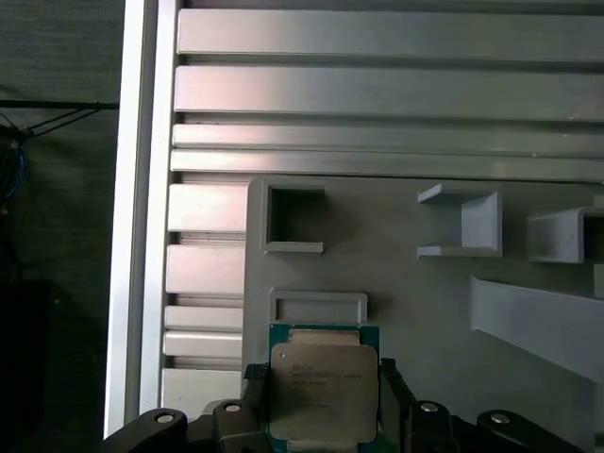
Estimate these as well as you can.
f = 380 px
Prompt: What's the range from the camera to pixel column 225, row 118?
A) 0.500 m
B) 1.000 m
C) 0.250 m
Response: C

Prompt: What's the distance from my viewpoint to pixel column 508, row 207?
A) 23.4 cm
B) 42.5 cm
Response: A

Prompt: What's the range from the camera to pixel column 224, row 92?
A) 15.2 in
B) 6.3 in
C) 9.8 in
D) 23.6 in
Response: C

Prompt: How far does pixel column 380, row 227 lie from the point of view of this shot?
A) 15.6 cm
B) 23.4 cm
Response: B

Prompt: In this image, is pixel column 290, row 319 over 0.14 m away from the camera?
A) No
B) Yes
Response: B

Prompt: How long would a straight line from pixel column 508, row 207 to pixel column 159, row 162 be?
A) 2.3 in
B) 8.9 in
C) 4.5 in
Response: B

